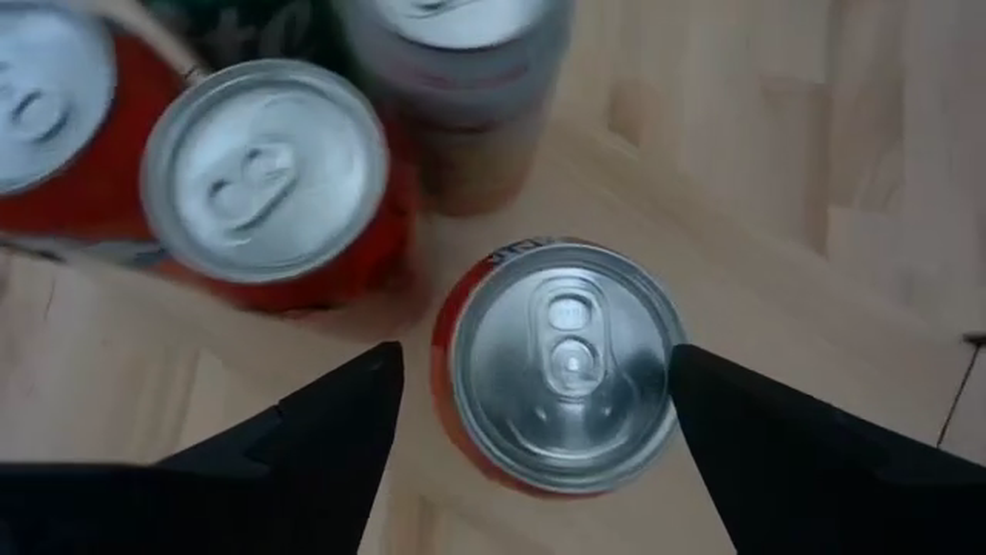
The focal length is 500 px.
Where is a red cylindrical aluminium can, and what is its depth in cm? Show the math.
Position in the image: (282, 171)
Edges: (266, 312), (324, 70)
Apparent size = sqrt((324 - 266)^2 + (312 - 70)^2) = 249 px
Physical size ≈ 6.3 cm
Distance = focal length * physical size / apparent size = 500 * 6.3 / 249 = 12.7 cm
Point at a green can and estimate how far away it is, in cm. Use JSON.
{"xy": [238, 31], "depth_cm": 15.0}
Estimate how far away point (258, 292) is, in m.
0.119
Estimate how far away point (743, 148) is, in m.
0.304
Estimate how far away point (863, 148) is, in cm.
30.8
